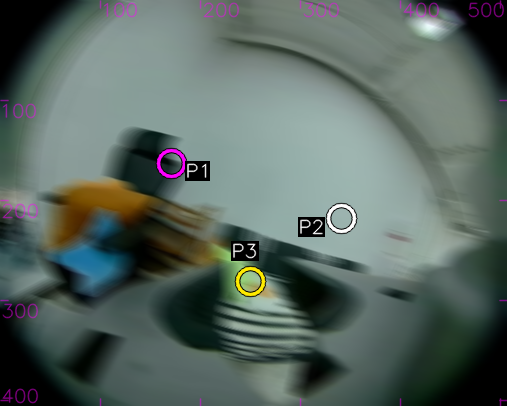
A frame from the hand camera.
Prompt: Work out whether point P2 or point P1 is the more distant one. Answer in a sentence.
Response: Of point P2 and point P1, the more remote from the camera is point P2.

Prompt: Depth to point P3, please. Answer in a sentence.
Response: Looking through the camera, point P3 is about 63.2 cm away.

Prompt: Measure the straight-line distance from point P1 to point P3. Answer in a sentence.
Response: Point P1 and point P3 sit about 81.4 cm from each other.

